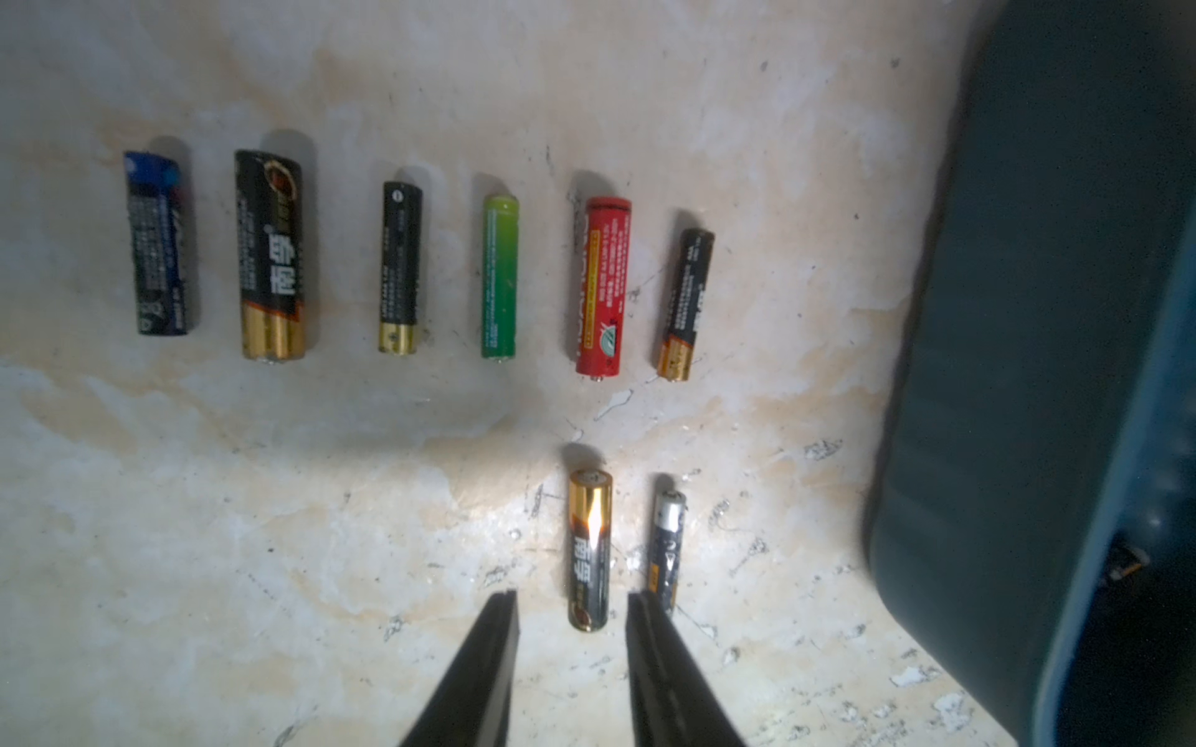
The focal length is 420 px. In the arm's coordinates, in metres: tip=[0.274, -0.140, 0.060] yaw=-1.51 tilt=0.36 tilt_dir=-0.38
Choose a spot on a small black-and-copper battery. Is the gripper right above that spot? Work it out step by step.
Small black-and-copper battery: at (592, 486)
Spot straight below the gripper: (563, 521)
Gap right in the picture ~ 0.009 m
Gap up in the picture ~ 0.012 m
Picture right, in the arm's axes = (cos(yaw), sin(yaw)) = (cos(-1.51), sin(-1.51)) = (0.061, -0.998)
Picture up, in the arm's axes = (-sin(yaw), cos(yaw)) = (0.998, 0.061)
Move = gap right * picture right + gap up * picture up = 0.009 * (0.061, -0.998) + 0.012 * (0.998, 0.061) = (0.013, -0.008) m
New position = tip + move = (0.274, -0.140) + (0.013, -0.008) = (0.287, -0.148) m
Length of the move = sqrt(0.013**2 + (-0.008)**2) = 0.015 m
Lined up (within 0.02 m)? 0.015 < 0.02, so yes
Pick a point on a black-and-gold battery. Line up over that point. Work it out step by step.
Black-and-gold battery: at (687, 297)
Spot straight below the gripper: (563, 521)
Gap right in the picture ~ 0.038 m
Gap up in the picture ~ 0.067 m
Picture right, in the arm's axes = (cos(yaw), sin(yaw)) = (cos(-1.51), sin(-1.51)) = (0.061, -0.998)
Picture up, in the arm's axes = (-sin(yaw), cos(yaw)) = (0.998, 0.061)
Move = gap right * picture right + gap up * picture up = 0.038 * (0.061, -0.998) + 0.067 * (0.998, 0.061) = (0.069, -0.034) m
New position = tip + move = (0.274, -0.140) + (0.069, -0.034) = (0.343, -0.174) m
Length of the move = sqrt(0.069**2 + (-0.034)**2) = 0.077 m
Lined up already (within 0.02 m)? 0.077 >= 0.02, so no
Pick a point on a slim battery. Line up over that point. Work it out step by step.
Slim battery: at (151, 172)
Spot straight below the gripper: (563, 521)
Gap right in the picture ~ -0.100 m
Gap up in the picture ~ 0.095 m
Picture right, in the arm's axes = (cos(yaw), sin(yaw)) = (cos(-1.51), sin(-1.51)) = (0.061, -0.998)
Picture up, in the arm's axes = (-sin(yaw), cos(yaw)) = (0.998, 0.061)
Move = gap right * picture right + gap up * picture up = -0.100 * (0.061, -0.998) + 0.095 * (0.998, 0.061) = (0.089, 0.106) m
New position = tip + move = (0.274, -0.140) + (0.089, 0.106) = (0.363, -0.034) m
Length of the move = sqrt(0.089**2 + 0.106**2) = 0.138 m
Lined up already (within 0.02 m)? 0.138 >= 0.02, so no
